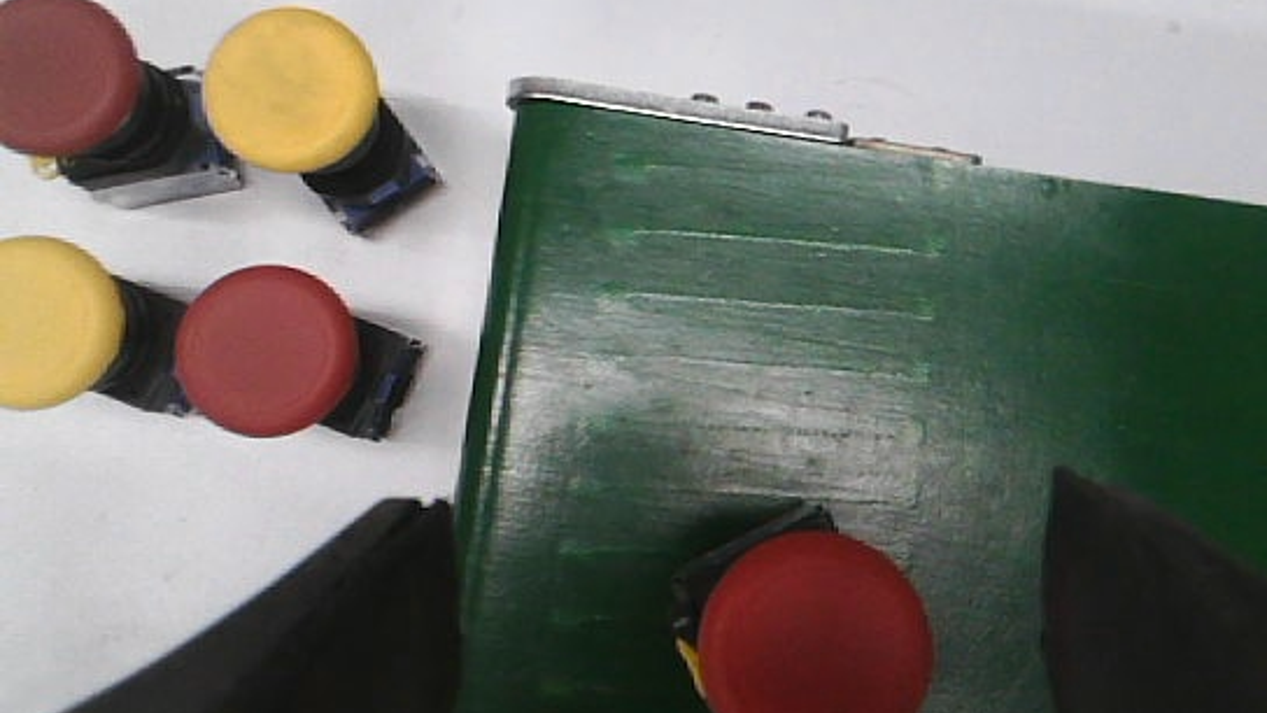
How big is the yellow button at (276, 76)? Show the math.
Physical size ≈ 3.8 cm
Edges: (230, 30), (350, 150)
Size in the image = sqrt((350 - 230)^2 + (150 - 30)^2) = 170 px
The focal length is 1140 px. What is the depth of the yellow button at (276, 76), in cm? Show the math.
Depth = focal length * physical size / size in the image = 1140 * 3.8 / 170 = 25.5 cm
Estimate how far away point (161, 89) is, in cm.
28.6
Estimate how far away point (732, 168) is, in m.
0.271
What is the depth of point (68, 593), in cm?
31.7
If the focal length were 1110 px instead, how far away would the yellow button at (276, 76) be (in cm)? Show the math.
Depth = focal length * physical size / size in the image = 1110 * 3.8 / 170 = 24.8 cm
